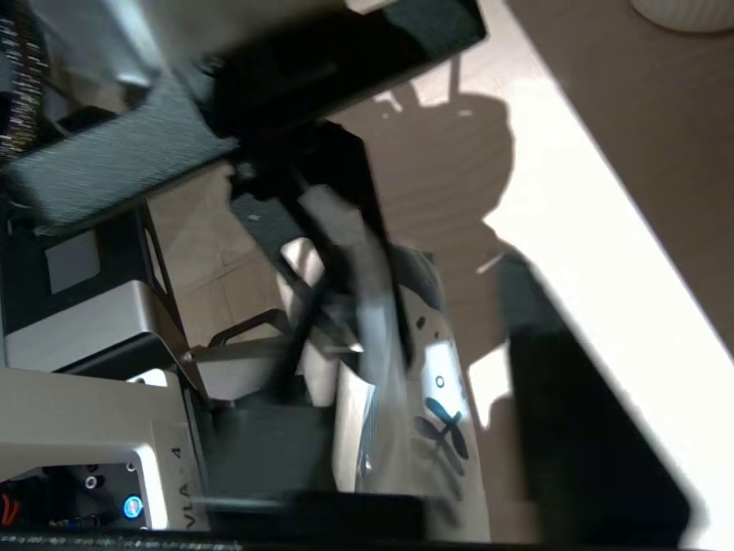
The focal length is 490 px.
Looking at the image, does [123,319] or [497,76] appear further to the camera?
[123,319]

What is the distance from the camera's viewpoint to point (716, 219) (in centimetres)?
24.3

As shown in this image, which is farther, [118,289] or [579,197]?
[118,289]

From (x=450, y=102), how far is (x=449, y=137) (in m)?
0.026

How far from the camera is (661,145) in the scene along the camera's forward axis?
263 mm

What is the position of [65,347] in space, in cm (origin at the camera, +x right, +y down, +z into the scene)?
(-26.8, 6.4, 44.9)

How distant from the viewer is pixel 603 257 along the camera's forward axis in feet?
0.833

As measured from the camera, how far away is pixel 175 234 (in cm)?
139.1

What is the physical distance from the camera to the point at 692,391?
223mm

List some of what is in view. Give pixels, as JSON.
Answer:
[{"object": "bag", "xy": [436, 405]}]

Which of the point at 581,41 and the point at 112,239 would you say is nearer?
the point at 581,41

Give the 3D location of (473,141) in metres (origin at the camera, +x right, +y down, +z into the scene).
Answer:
(0.065, -0.081, 0.299)

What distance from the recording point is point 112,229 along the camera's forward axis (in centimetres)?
48.9

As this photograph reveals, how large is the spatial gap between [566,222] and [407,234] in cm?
8.9

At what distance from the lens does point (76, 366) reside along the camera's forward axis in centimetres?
43.9

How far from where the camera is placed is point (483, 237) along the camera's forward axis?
0.910 ft

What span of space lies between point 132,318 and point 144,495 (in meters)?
0.151

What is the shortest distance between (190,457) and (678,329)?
1.192ft
